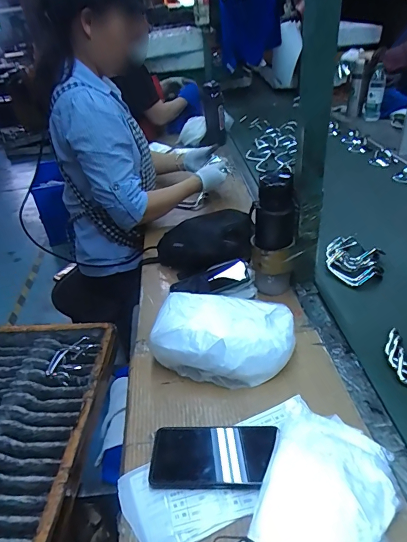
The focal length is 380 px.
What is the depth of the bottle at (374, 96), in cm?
166.1
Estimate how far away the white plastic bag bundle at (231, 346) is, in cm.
61.5
